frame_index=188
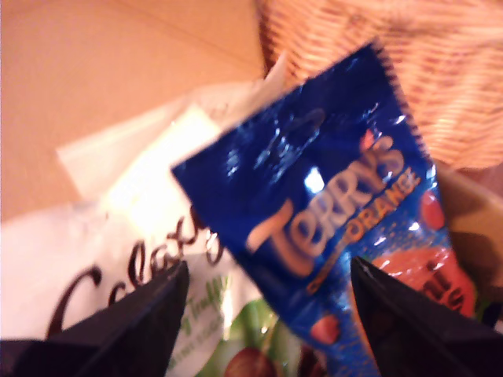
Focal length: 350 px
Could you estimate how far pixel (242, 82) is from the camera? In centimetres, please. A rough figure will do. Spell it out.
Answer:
twenty centimetres
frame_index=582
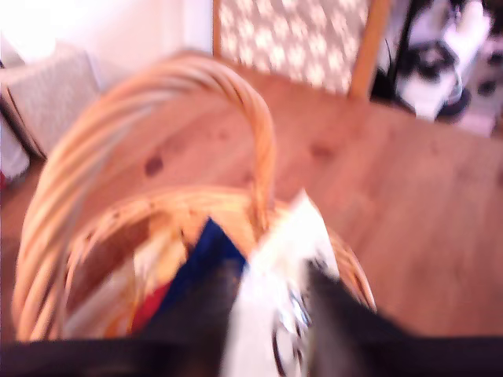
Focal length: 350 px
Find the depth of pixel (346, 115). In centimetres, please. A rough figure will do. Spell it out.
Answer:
fifty-three centimetres
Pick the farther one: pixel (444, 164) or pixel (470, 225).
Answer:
pixel (444, 164)
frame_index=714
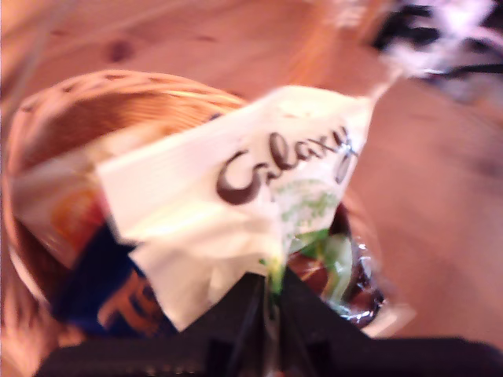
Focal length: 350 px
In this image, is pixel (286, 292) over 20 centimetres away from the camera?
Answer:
no
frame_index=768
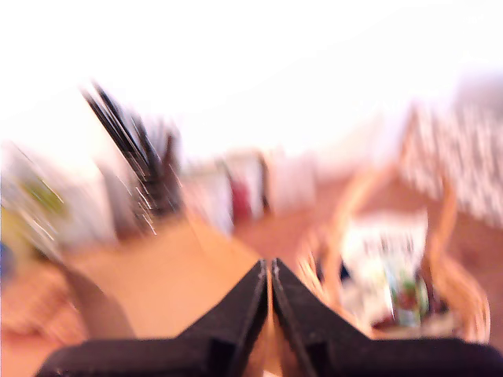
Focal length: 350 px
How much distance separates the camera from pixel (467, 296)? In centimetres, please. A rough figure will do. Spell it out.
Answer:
thirty-seven centimetres
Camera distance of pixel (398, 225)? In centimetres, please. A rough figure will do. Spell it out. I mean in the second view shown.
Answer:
thirty-nine centimetres
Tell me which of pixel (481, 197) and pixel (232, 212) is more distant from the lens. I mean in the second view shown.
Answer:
pixel (481, 197)
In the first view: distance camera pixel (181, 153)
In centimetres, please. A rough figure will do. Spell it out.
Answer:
sixteen centimetres
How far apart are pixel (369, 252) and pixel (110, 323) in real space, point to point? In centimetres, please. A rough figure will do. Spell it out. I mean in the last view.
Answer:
thirty-three centimetres
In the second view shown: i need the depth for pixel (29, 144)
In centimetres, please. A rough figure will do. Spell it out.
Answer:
forty-eight centimetres
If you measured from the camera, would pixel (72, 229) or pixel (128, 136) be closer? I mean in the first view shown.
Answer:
pixel (72, 229)
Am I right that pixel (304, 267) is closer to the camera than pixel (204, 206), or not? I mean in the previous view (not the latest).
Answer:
no
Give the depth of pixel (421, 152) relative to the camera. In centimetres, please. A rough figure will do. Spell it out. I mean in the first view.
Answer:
fifteen centimetres
